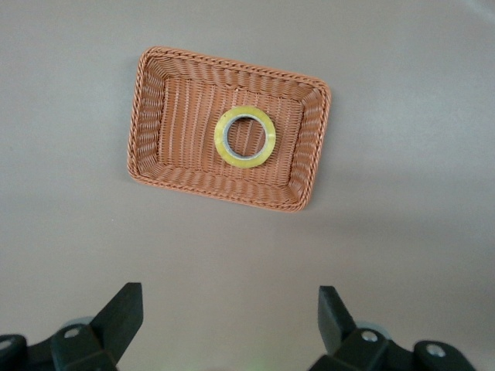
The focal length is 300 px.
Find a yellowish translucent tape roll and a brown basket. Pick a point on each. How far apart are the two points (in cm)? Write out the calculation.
Yellowish translucent tape roll: pixel (233, 115), depth ≈ 53.7 cm
Brown basket: pixel (186, 89), depth ≈ 58.0 cm
Difference across the image ≈ 11.1 cm
Depth difference = 58.0 − 53.7 = 4.3 cm
Distance = √(difference across the image² + depth difference²) = √(11.1² + 4.3²) = 11.9 cm
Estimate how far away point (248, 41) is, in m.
0.568
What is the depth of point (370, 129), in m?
0.593
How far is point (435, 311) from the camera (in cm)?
65.7
